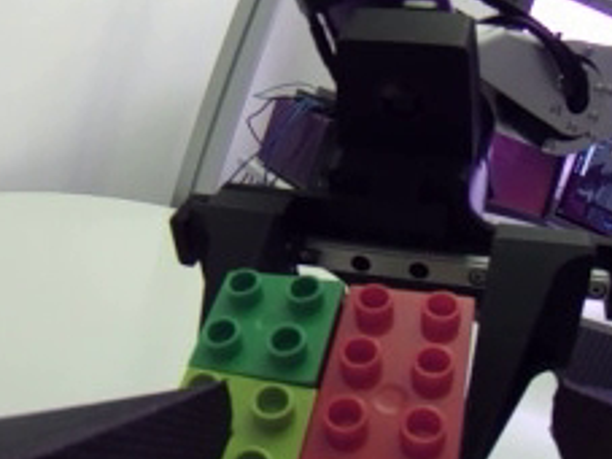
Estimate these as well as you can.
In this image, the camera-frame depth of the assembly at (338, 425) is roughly 122 millimetres.
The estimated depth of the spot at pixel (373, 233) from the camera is 205 millimetres.
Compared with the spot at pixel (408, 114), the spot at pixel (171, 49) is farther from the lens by 1019 millimetres.
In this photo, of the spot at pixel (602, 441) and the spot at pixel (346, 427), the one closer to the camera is the spot at pixel (602, 441).
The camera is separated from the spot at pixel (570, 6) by 2128 millimetres.
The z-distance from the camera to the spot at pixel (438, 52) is 177 millimetres.
